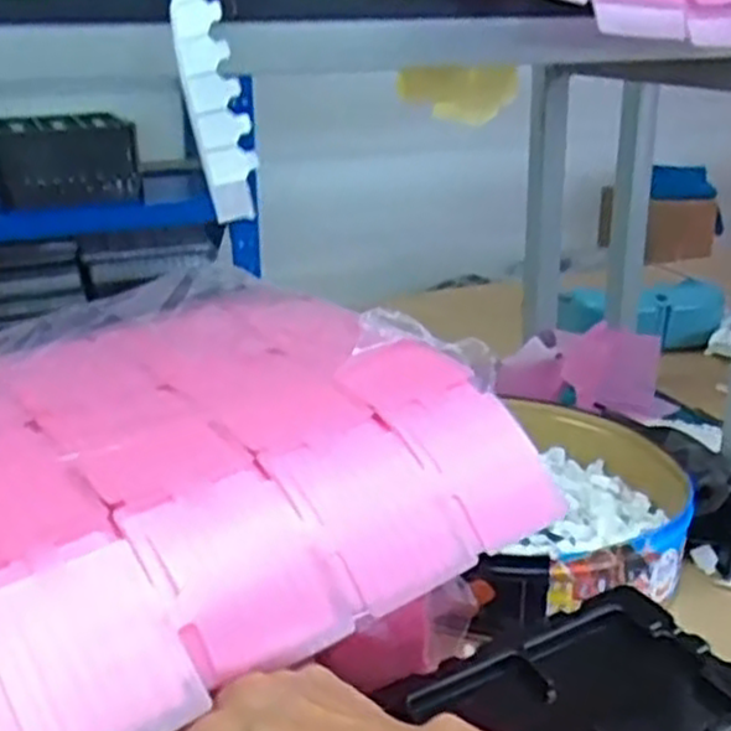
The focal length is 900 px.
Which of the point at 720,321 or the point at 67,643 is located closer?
the point at 67,643

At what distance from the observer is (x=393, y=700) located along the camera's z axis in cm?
51.0

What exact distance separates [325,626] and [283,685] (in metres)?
0.043

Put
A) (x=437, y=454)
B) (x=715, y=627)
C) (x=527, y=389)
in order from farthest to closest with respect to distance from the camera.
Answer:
(x=527, y=389)
(x=715, y=627)
(x=437, y=454)

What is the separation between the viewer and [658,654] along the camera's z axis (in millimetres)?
544

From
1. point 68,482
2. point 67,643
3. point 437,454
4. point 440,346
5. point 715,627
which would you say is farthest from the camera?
point 715,627

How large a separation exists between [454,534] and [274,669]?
0.121 meters

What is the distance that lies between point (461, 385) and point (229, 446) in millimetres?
156

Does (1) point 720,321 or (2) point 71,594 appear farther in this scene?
(1) point 720,321

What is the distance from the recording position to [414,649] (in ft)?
2.019

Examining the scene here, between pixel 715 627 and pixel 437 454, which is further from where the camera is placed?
pixel 715 627

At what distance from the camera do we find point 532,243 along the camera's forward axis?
1.146 metres

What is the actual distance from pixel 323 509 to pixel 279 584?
4.9 centimetres

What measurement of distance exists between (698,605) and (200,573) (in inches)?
18.21

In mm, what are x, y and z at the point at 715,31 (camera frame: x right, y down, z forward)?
(232, -222, 587)

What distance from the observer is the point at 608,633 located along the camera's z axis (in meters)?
0.557

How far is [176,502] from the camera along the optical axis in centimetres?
45.2

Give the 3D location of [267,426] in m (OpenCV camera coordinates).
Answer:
(-0.055, 0.034, 0.505)

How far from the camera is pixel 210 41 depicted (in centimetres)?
47.5

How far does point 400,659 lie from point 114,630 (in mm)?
267

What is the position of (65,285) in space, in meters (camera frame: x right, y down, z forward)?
(-0.772, -0.206, 2.298)

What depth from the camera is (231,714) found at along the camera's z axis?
0.383 metres

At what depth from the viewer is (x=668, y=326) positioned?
1217 millimetres
